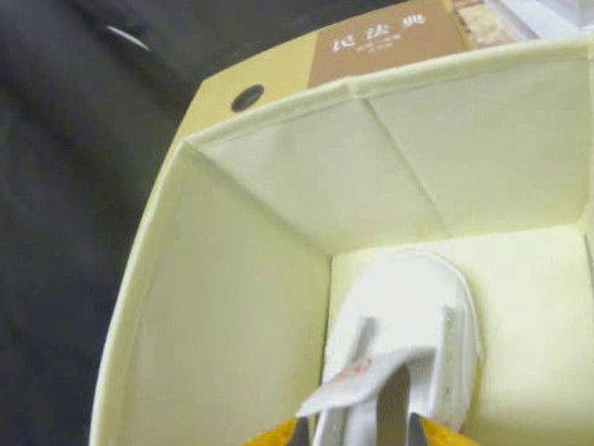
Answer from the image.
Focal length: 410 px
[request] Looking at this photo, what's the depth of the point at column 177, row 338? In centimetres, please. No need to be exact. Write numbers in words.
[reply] seventeen centimetres
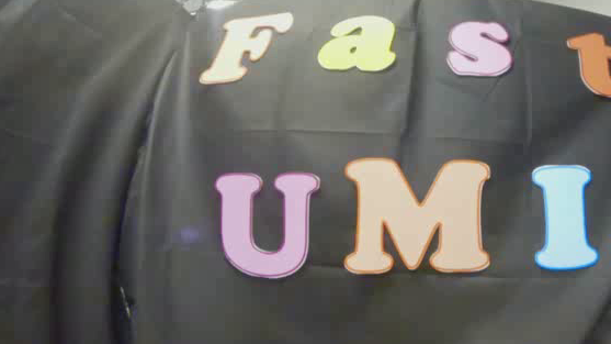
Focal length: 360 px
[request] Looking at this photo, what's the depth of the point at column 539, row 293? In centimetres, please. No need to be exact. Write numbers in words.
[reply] sixty-eight centimetres
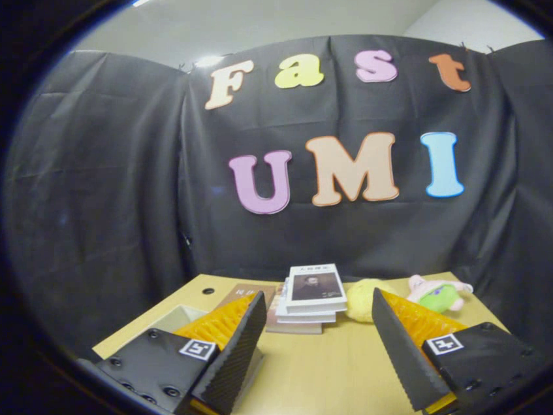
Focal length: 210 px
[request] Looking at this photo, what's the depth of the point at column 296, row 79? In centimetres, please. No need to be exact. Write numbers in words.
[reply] eighty centimetres
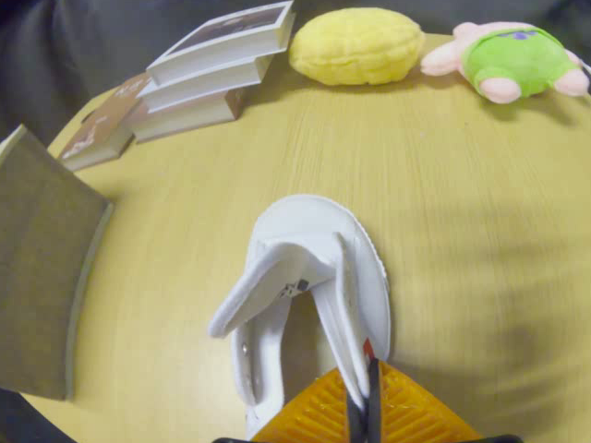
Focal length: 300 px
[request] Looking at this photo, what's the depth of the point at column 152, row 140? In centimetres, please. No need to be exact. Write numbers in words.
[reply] thirty-nine centimetres
